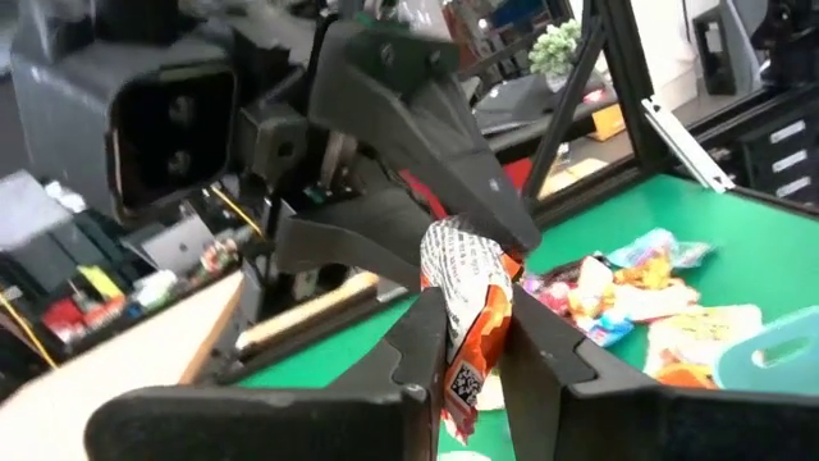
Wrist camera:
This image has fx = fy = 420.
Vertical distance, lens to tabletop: 30 cm
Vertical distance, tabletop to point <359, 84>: 30 cm
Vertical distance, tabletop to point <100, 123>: 32 cm
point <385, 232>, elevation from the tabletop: 25 cm
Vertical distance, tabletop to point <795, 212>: 0 cm
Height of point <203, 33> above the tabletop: 33 cm
